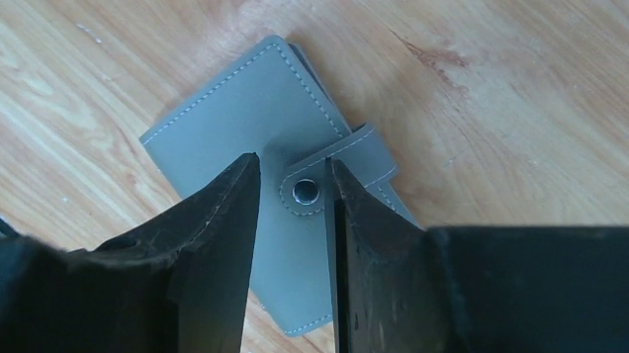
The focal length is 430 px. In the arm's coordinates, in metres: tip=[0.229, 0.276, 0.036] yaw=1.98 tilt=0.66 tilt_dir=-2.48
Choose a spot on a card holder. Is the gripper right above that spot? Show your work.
Card holder: at (233, 112)
Going straight down, the gripper lands at: (294, 159)
Gap right in the image ~ -0.023 m
Gap up in the image ~ 0.017 m
Image right, in the arm's axes = (cos(yaw), sin(yaw)) = (cos(1.98), sin(1.98)) = (-0.398, 0.917)
Image up, in the arm's axes = (-sin(yaw), cos(yaw)) = (-0.917, -0.398)
Move = gap right * image right + gap up * image up = -0.023 * (-0.398, 0.917) + 0.017 * (-0.917, -0.398) = (-0.006, -0.028) m
Target = tip + move = (0.229, 0.276) + (-0.006, -0.028) = (0.223, 0.248) m
Length of the move = sqrt((-0.006)**2 + (-0.028)**2) = 0.029 m
Lined up (within 0.02 m)? 0.029 >= 0.02, so no
